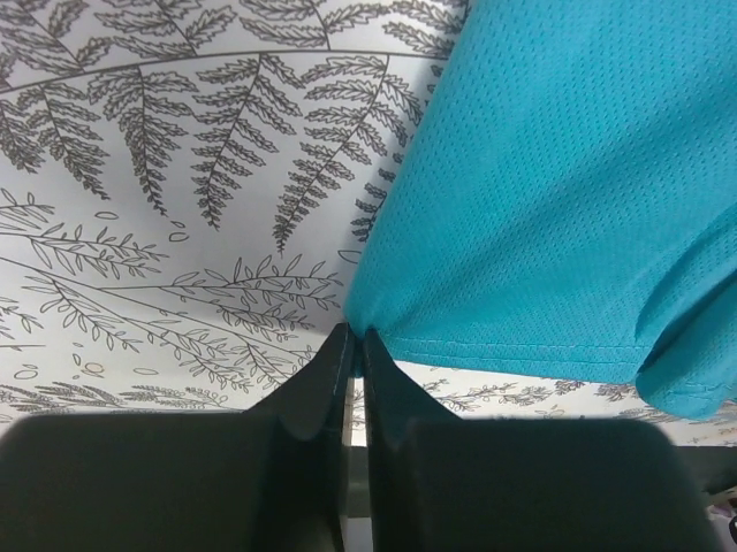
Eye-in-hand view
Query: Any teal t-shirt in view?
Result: Yes.
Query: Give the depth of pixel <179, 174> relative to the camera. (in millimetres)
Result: 102
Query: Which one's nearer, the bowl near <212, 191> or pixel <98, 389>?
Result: Not in the image.
